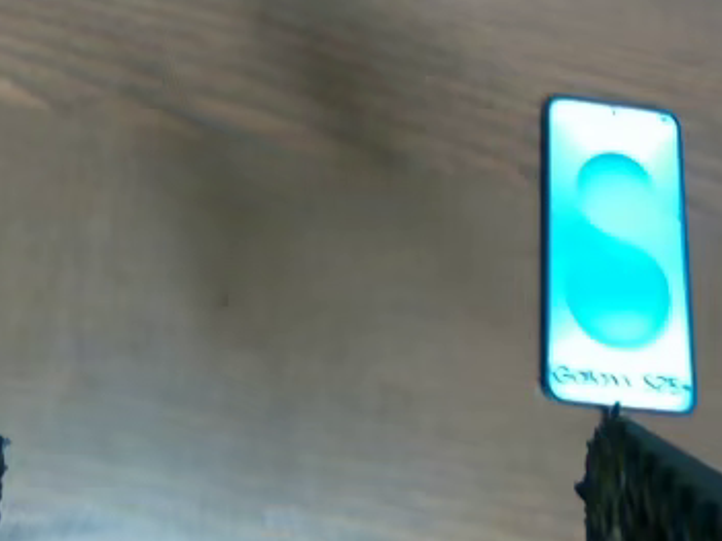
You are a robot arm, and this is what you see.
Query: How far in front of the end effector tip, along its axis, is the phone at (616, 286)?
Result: Estimated 21.1 centimeters.
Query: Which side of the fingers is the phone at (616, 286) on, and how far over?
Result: Roughly 15.8 centimeters right for the phone at (616, 286).
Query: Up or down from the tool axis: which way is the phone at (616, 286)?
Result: It's down.
